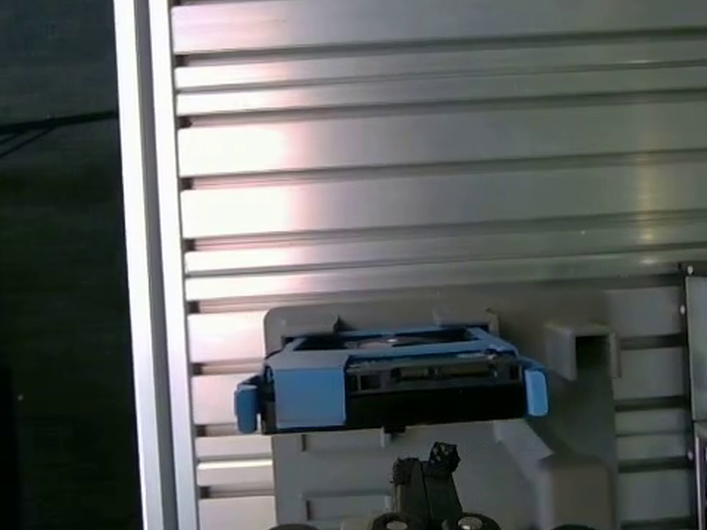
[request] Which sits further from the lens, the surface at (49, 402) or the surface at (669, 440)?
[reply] The surface at (49, 402).
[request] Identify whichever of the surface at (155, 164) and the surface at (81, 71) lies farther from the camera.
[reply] The surface at (81, 71).
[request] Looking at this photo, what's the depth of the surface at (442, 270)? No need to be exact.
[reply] Around 0.37 m.
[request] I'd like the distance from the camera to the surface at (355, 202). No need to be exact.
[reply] Around 0.37 m.
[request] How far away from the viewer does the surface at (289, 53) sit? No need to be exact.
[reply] Around 0.37 m.
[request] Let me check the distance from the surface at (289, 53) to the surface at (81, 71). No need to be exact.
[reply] Around 1.05 m.
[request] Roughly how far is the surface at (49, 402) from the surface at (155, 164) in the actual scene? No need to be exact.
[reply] Around 1.04 m.
